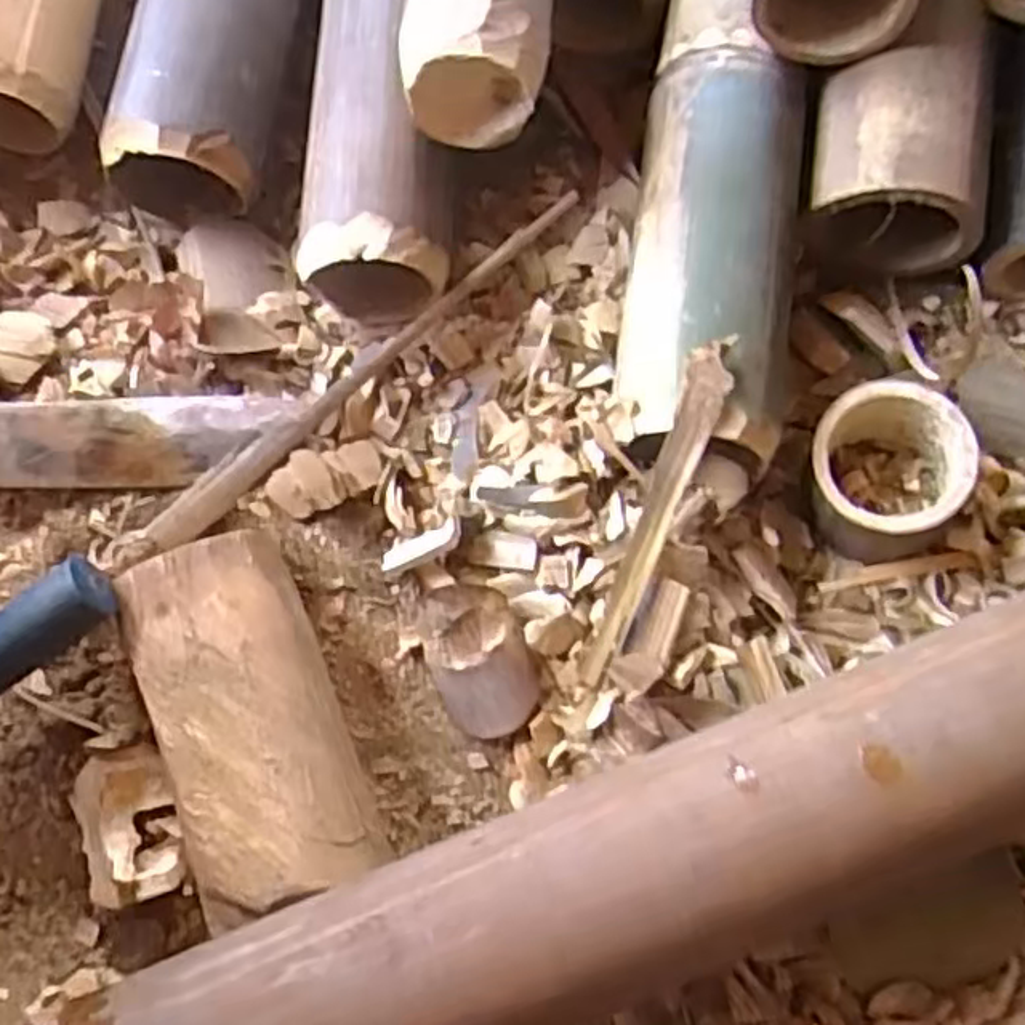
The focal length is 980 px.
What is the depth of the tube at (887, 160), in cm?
43.4
